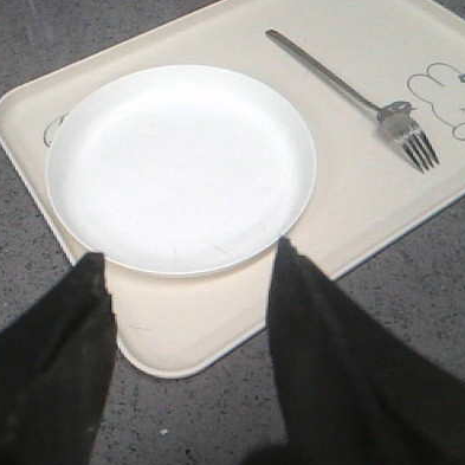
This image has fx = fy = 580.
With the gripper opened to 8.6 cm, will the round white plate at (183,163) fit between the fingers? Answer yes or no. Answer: No.
